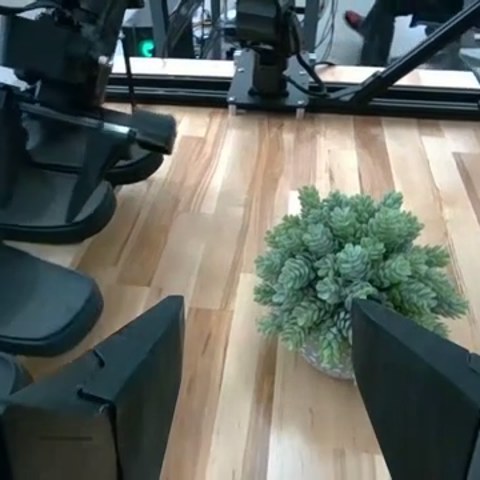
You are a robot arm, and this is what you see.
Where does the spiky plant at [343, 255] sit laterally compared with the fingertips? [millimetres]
Should be 61 millimeters to the right.
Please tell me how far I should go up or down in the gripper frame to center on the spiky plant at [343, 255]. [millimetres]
Go 49 millimeters down.
